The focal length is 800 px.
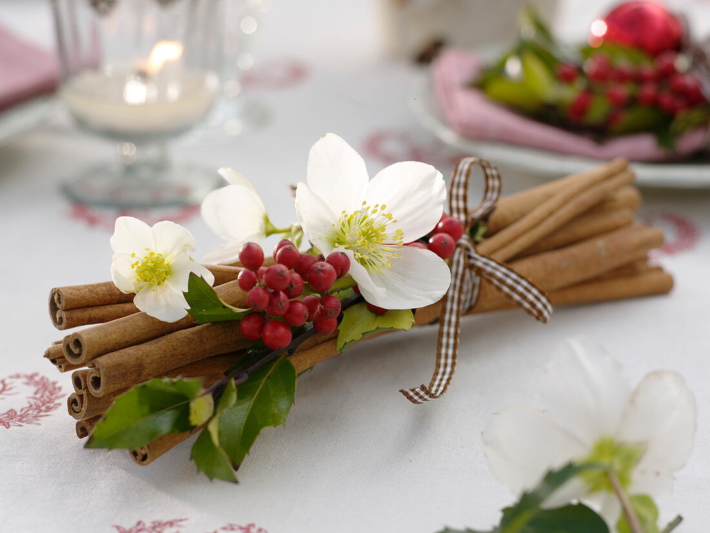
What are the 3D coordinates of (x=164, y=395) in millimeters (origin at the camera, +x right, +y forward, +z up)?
(-86, 363, -58)

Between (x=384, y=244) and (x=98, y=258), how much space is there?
0.29m

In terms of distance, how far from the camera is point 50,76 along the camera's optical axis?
2.76ft

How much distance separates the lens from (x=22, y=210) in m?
0.71

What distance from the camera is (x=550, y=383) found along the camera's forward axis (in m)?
0.32

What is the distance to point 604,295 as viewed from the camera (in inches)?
22.8

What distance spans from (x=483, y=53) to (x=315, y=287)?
0.69 meters

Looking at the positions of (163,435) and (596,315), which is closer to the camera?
(163,435)

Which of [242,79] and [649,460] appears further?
[242,79]

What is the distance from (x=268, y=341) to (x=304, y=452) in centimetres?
7

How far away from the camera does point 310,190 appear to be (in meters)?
0.42

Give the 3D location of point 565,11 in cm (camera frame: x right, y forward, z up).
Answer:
(34, 129, 41)

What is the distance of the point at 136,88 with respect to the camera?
73 cm

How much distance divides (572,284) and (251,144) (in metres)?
0.42

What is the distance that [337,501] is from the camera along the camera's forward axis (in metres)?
0.38

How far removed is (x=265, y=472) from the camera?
399 mm

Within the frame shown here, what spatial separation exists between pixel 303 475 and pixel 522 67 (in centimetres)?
57

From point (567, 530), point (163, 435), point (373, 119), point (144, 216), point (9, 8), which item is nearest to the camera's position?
point (567, 530)

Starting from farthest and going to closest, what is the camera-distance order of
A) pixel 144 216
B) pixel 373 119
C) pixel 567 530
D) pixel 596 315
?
pixel 373 119 > pixel 144 216 > pixel 596 315 > pixel 567 530

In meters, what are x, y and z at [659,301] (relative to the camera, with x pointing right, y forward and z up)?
(0.23, 0.59, -0.03)

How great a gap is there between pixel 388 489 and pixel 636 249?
11.5 inches

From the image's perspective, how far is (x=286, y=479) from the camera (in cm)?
40

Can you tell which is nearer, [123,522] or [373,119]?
[123,522]
